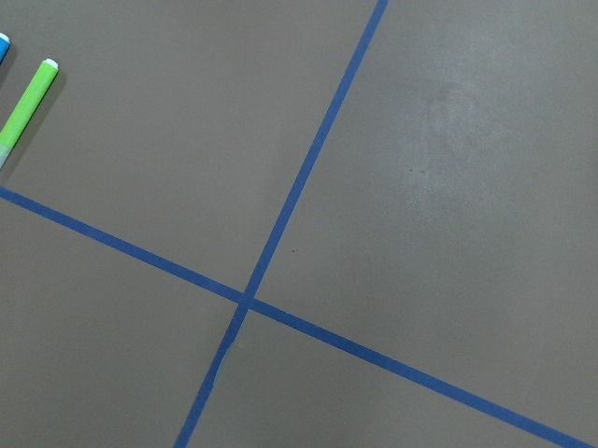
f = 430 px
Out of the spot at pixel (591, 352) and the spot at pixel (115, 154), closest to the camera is the spot at pixel (591, 352).
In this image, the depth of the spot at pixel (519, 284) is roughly 37.0 cm.
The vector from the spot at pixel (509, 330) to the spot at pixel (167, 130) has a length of 36.3 cm.
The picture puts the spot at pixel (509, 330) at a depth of 36.2 cm.
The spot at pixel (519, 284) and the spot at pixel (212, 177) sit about 29.1 cm from each other.
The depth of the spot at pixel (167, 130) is 42.5 cm.
